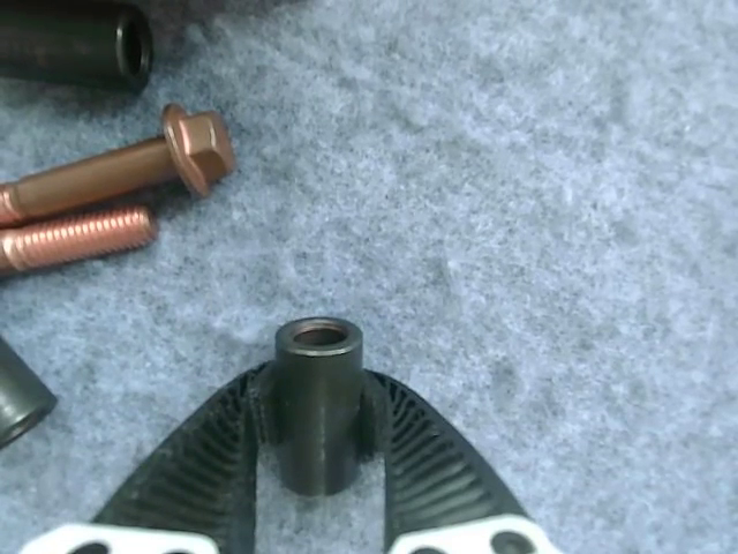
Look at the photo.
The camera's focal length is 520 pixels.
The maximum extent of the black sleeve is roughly 37 millimeters.
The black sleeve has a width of 21 millimeters.
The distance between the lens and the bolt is 117 millimeters.
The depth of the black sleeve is 105 millimeters.
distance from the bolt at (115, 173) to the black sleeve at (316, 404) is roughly 67 millimeters
